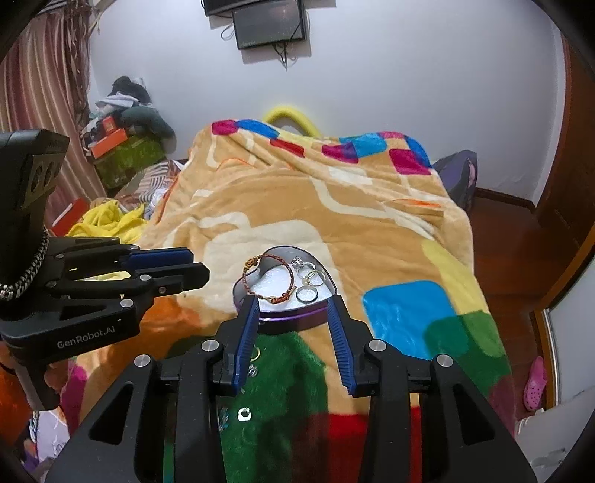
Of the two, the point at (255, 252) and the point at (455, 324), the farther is the point at (255, 252).
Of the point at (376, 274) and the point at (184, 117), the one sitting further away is the point at (184, 117).
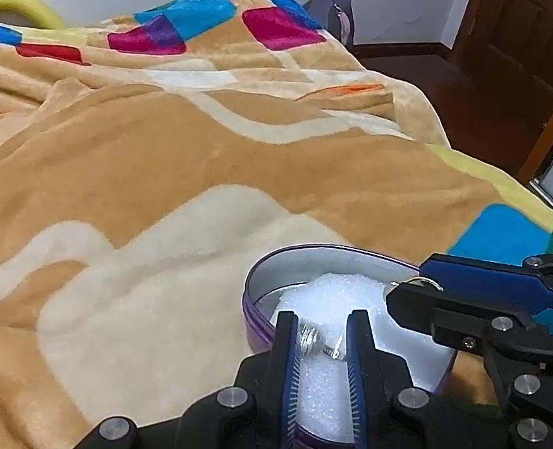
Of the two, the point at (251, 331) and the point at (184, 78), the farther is the point at (184, 78).
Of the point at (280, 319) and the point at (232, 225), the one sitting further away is the point at (232, 225).
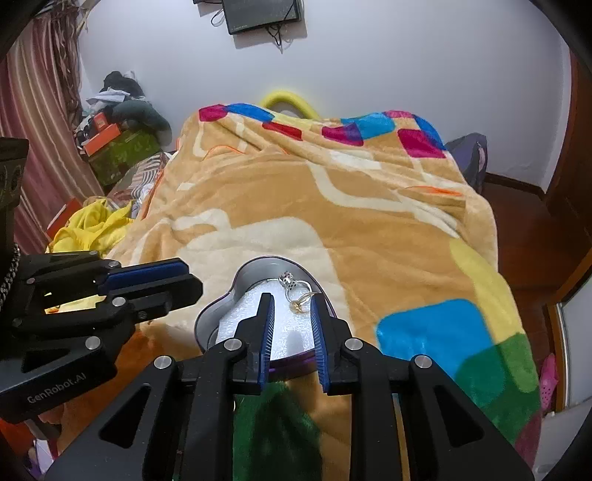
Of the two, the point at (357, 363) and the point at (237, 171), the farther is the point at (237, 171).
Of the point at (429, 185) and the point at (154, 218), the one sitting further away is the point at (429, 185).
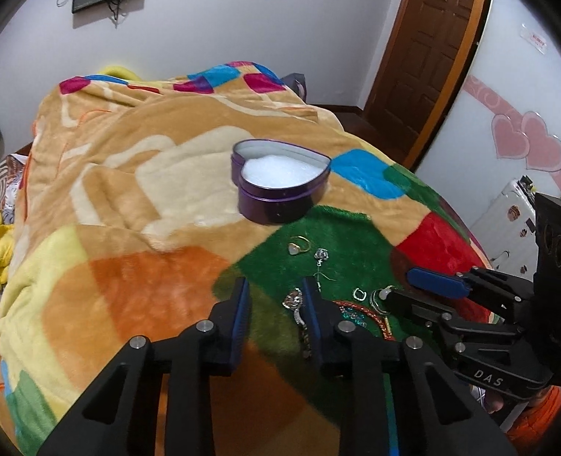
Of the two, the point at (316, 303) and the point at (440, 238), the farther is the point at (440, 238).
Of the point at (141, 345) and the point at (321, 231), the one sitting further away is the point at (321, 231).
